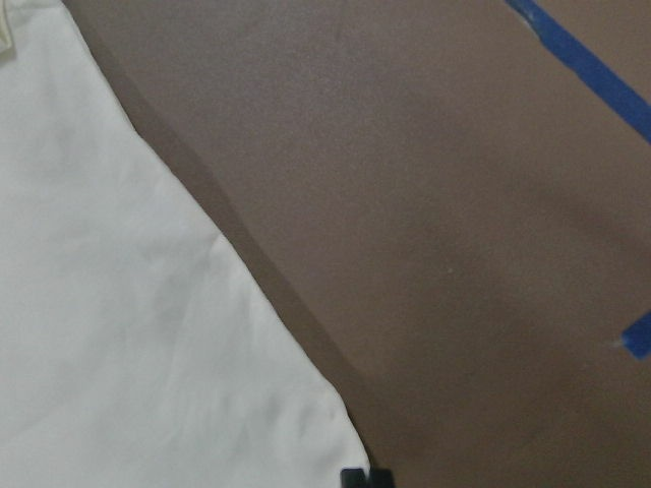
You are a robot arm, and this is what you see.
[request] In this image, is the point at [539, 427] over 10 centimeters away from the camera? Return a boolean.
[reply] True
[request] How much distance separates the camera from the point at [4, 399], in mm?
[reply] 203
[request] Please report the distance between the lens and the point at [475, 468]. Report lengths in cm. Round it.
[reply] 16
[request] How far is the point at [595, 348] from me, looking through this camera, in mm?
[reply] 160
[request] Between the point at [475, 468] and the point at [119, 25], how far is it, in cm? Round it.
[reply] 25
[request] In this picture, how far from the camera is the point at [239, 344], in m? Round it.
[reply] 0.18
